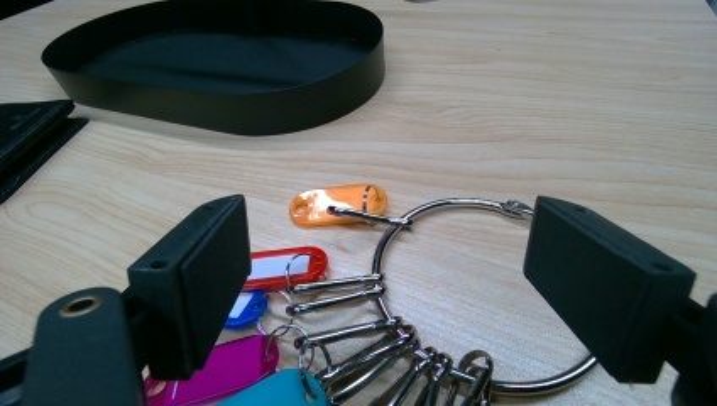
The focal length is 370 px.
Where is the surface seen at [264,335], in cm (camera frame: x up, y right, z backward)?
(-4.8, -3.4, -13.3)

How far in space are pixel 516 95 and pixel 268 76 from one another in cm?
18.4

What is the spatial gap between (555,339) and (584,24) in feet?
0.967

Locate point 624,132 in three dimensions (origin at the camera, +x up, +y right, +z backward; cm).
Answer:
(3.9, 14.9, -20.4)

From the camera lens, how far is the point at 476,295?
0.143 meters

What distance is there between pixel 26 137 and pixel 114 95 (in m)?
0.059

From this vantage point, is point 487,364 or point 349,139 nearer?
point 487,364

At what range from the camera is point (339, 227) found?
17.4cm

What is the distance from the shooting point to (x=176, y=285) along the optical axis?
0.065 metres

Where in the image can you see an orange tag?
(333, 200)

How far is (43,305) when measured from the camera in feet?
0.520

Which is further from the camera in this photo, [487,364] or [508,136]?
[508,136]

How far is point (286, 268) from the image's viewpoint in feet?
0.499

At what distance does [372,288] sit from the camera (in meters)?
0.144

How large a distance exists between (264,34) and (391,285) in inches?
11.60

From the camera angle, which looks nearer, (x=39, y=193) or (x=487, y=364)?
(x=487, y=364)

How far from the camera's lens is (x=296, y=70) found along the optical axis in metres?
0.294

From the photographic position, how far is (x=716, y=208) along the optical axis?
0.162m

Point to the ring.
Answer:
(457,202)
